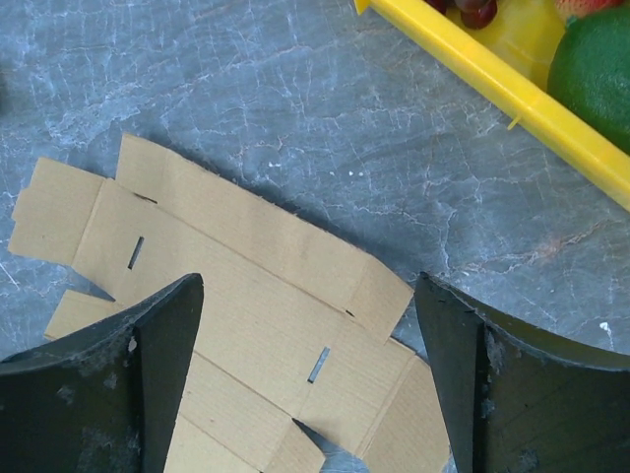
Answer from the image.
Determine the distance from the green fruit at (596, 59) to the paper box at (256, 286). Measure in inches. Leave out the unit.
9.5
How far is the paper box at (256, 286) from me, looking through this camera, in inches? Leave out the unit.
11.5
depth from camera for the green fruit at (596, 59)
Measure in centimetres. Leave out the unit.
18.3
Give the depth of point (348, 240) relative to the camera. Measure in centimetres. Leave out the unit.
27.3
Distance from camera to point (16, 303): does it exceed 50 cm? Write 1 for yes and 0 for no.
0
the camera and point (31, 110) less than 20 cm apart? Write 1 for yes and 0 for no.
0
